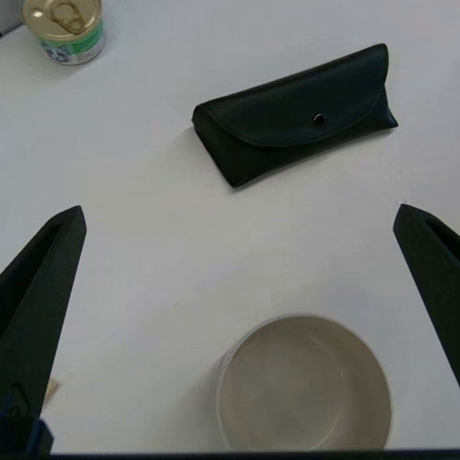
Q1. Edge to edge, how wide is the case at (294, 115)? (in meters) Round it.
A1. 0.07 m

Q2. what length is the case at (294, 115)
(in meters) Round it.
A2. 0.16 m

